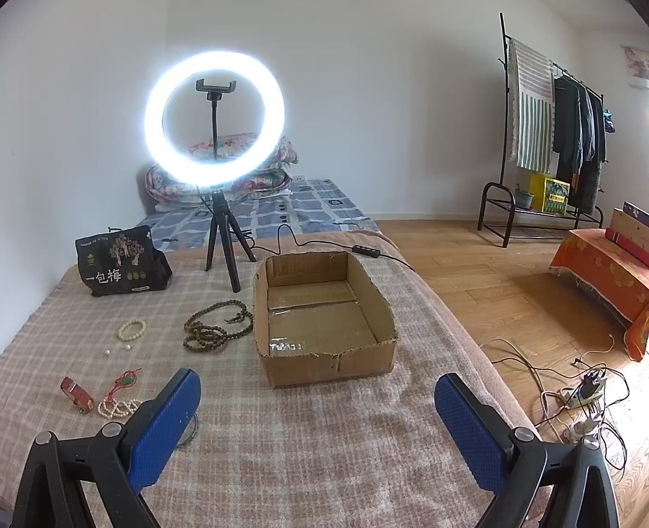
1. Of the point at (332, 277) and the point at (156, 409), which has the smaller depth?
The point at (156, 409).
2. Depth of the point at (478, 215) minus depth of the point at (196, 212), in metres? A rough figure will do.
0.89 meters.
3. Kindly provide the distance between the point at (478, 215) and the point at (146, 156). Measure in metres. A rough figure will do.
2.36 meters.
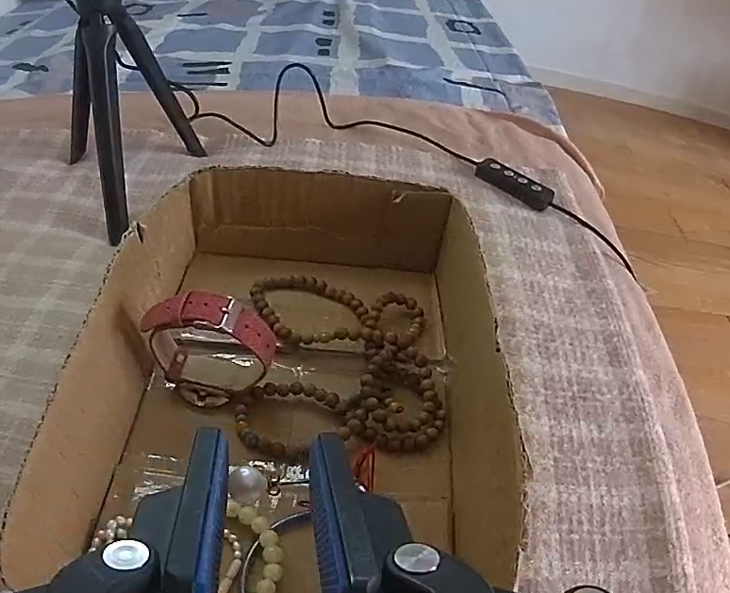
4. Of the point at (174, 15) and the point at (396, 380), which has the smaller depth?
The point at (396, 380).
5. Depth of the point at (726, 31) minus depth of the point at (506, 171), in metres? A rough figure will do.
0.97 meters.
6. Kindly provide the distance between the point at (719, 72) and the point at (506, 171). Measure in metres. A rough figure will do.
1.62 meters.
